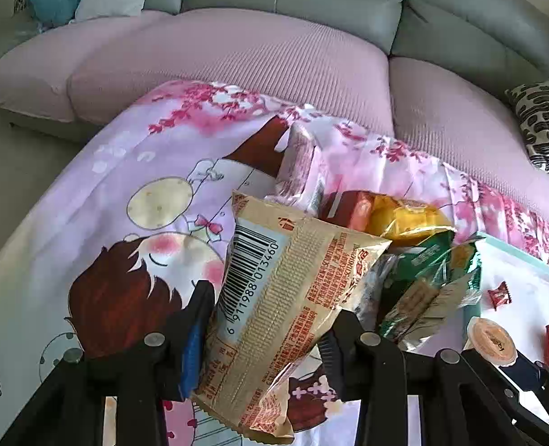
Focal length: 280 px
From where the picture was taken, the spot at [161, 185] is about 10.2 in away.
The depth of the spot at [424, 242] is 9.2 in.
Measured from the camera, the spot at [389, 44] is 28.2 in away.
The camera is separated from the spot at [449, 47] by 24.6 in.
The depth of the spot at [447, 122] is 17.5 in.
